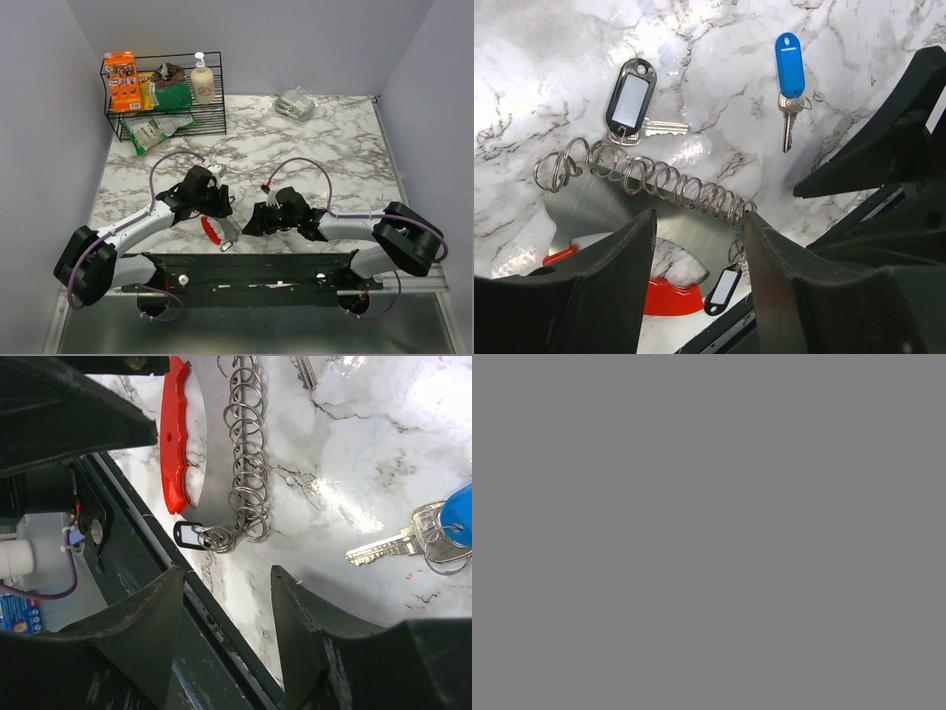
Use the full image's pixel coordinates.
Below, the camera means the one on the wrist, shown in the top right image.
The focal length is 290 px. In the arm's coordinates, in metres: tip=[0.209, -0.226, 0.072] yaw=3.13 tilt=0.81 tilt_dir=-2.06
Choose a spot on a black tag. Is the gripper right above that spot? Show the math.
Black tag: at (630, 100)
Where the gripper would land: (667, 194)
Error right in the picture ≈ -0.022 m
Error up in the picture ≈ 0.063 m
Picture right, in the arm's axes = (cos(yaw), sin(yaw)) = (cos(3.13), sin(3.13)) = (-1.000, 0.012)
Picture up, in the arm's axes = (-sin(yaw), cos(yaw)) = (-0.012, -1.000)
Move = error right · picture right + error up · picture up = -0.022 · (-1.000, 0.012) + 0.063 · (-0.012, -1.000) = (0.021, -0.063) m
Goal = tip + move = (0.209, -0.226) + (0.021, -0.063) = (0.230, -0.289) m
Length of the move = √(0.021² + (-0.063)²) = 0.066 m
Lined up (within 0.02 m)? 0.066 ≥ 0.02, so no
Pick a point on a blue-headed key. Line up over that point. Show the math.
Blue-headed key: at (790, 67)
Where the gripper would land: (667, 194)
Error right in the picture ≈ 0.098 m
Error up in the picture ≈ 0.092 m
Picture right, in the arm's axes = (cos(yaw), sin(yaw)) = (cos(3.13), sin(3.13)) = (-1.000, 0.012)
Picture up, in the arm's axes = (-sin(yaw), cos(yaw)) = (-0.012, -1.000)
Move = error right · picture right + error up · picture up = 0.098 · (-1.000, 0.012) + 0.092 · (-0.012, -1.000) = (-0.099, -0.091) m
Goal = tip + move = (0.209, -0.226) + (-0.099, -0.091) = (0.110, -0.317) m
Length of the move = √((-0.099)² + (-0.091)²) = 0.134 m
Lined up before moving (within 0.02 m)? 0.134 ≥ 0.02, so no
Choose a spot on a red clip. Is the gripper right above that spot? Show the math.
Red clip: at (667, 295)
Where the gripper would land: (667, 194)
Error right in the picture ≈ -0.003 m
Error up in the picture ≈ -0.074 m
Picture right, in the arm's axes = (cos(yaw), sin(yaw)) = (cos(3.13), sin(3.13)) = (-1.000, 0.012)
Picture up, in the arm's axes = (-sin(yaw), cos(yaw)) = (-0.012, -1.000)
Move = error right · picture right + error up · picture up = -0.003 · (-1.000, 0.012) + (-0.074) · (-0.012, -1.000) = (0.004, 0.074) m
Goal = tip + move = (0.209, -0.226) + (0.004, 0.074) = (0.213, -0.152) m
Length of the move = √(0.004² + 0.074²) = 0.074 m
Lined up (within 0.02 m)? 0.074 ≥ 0.02, so no
